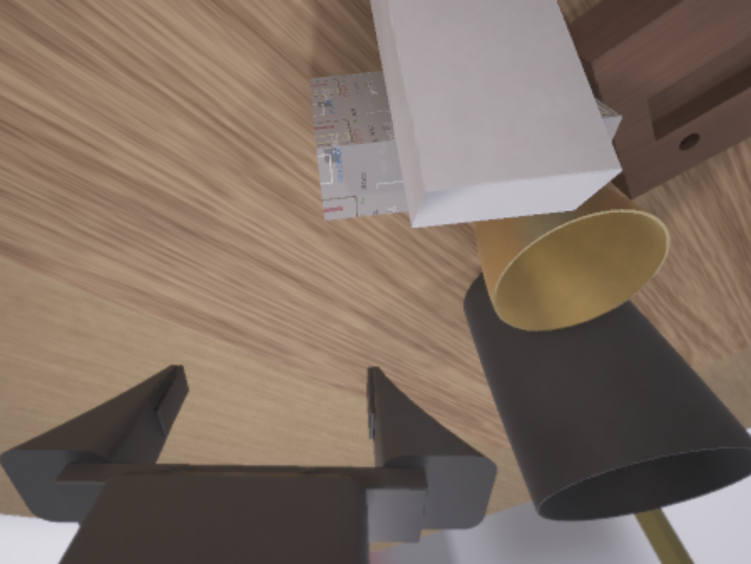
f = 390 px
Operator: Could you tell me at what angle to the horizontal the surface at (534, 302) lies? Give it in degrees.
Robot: 81 degrees
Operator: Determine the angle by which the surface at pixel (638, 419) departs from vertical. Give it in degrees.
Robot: 0 degrees
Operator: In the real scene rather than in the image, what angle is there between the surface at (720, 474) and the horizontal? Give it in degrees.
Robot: 90 degrees
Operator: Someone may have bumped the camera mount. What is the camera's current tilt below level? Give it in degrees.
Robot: 44 degrees
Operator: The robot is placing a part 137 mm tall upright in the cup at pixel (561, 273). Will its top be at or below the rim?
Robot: no
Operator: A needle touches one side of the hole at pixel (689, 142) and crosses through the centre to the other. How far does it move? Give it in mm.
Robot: 10 mm
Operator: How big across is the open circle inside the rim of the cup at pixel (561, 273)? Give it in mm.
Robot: 91 mm
